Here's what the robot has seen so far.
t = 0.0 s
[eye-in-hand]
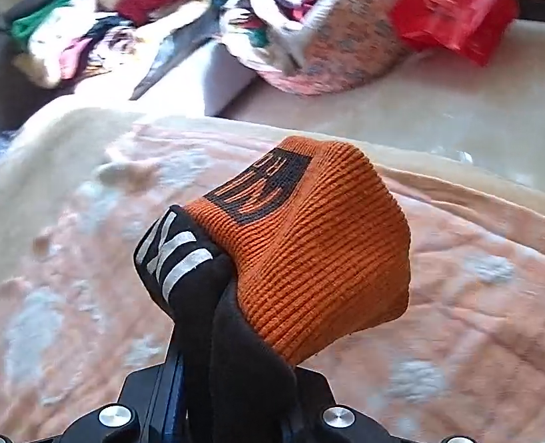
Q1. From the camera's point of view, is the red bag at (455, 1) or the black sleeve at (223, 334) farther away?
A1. red bag

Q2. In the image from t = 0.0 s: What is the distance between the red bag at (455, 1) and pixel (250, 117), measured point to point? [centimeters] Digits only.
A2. 78.1

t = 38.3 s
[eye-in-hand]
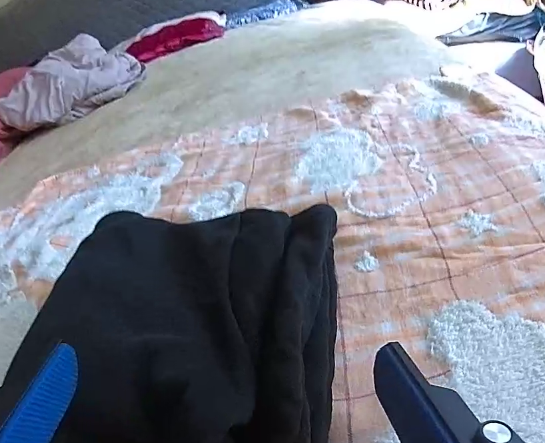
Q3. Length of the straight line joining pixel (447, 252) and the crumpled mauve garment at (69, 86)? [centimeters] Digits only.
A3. 110.8

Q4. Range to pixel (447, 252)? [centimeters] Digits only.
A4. 27.6

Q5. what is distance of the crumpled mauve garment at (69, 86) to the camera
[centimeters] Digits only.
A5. 102.7

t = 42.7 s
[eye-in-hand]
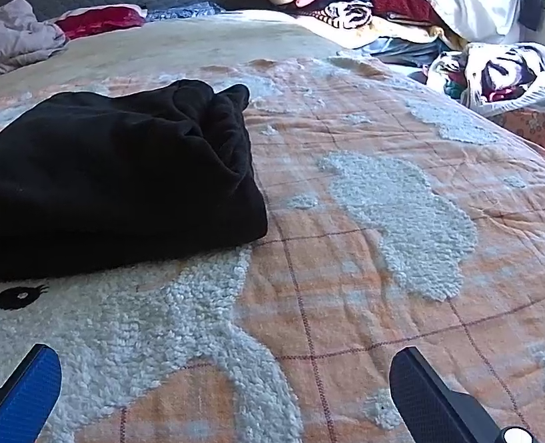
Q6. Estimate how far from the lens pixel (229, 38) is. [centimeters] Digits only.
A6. 97.9

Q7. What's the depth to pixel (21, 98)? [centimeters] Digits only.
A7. 58.0

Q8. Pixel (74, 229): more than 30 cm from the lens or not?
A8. no

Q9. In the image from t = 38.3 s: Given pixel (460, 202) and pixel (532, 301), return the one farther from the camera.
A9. pixel (460, 202)

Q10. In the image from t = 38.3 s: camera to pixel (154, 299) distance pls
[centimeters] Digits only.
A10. 23.5

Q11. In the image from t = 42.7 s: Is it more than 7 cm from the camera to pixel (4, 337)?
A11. yes

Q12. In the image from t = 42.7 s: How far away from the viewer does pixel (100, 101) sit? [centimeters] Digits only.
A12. 34.9

